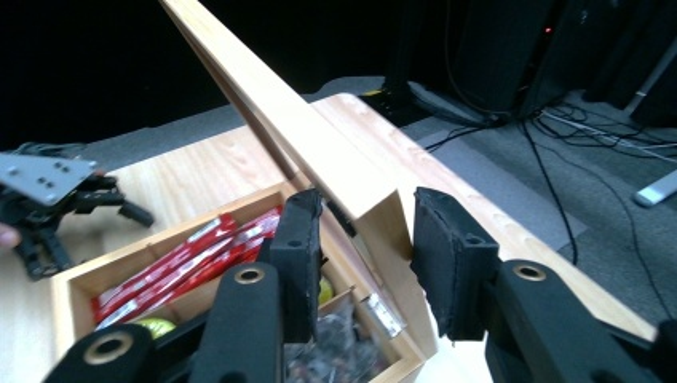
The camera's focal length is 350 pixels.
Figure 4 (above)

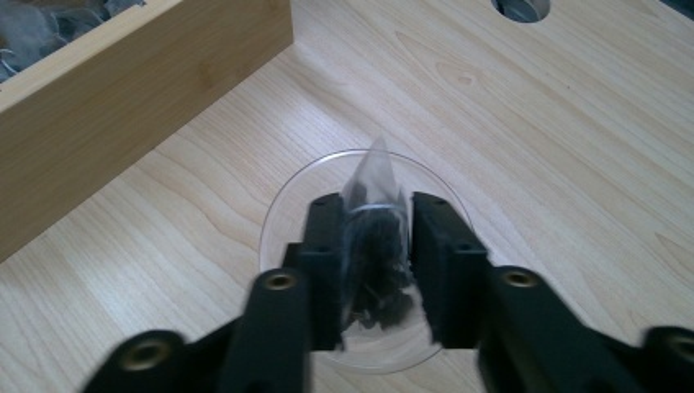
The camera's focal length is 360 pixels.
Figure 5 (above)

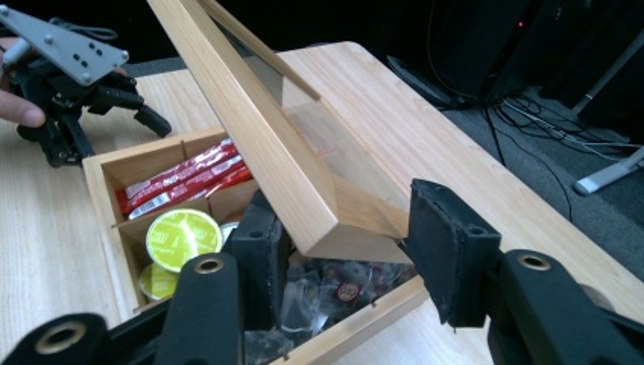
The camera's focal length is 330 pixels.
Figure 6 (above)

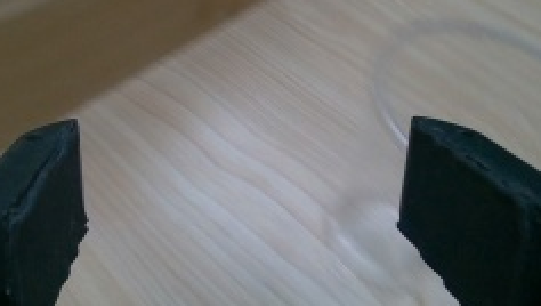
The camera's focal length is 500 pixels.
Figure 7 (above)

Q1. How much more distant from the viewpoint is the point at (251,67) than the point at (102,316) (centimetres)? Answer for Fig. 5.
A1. The point at (251,67) is 5 cm farther back.

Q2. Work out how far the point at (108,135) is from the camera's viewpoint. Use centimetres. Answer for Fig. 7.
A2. It's 23 cm away.

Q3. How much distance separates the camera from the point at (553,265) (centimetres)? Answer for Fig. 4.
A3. I'd say 40 cm.

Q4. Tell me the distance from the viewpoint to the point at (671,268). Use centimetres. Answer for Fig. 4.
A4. About 114 cm.

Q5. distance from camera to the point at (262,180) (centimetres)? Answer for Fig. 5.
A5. About 22 cm from the camera.

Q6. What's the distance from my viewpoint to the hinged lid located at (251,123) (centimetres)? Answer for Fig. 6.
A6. About 9 cm from the camera.

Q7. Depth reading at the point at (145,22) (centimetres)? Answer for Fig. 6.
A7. I'd say 115 cm.

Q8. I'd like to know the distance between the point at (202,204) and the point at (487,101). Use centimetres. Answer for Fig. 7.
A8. I'd say 17 cm.

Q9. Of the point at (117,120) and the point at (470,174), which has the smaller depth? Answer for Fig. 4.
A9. Should be the point at (117,120).

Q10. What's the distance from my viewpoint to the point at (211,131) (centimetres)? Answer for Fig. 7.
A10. 25 cm.

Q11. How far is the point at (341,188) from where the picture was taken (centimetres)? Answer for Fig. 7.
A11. I'd say 24 cm.

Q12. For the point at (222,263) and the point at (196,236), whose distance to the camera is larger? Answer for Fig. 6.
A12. The point at (196,236) sits farther back.

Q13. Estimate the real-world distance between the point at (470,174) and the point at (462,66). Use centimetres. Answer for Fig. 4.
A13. Roughly 51 cm.

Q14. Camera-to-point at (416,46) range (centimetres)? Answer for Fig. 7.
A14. It's about 31 cm away.

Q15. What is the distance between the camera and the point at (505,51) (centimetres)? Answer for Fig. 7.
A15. 32 cm, roughly.

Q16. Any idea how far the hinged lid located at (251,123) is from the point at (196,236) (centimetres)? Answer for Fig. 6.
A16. ~19 cm

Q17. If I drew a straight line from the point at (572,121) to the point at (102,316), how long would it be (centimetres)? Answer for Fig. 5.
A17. That's roughly 31 cm.

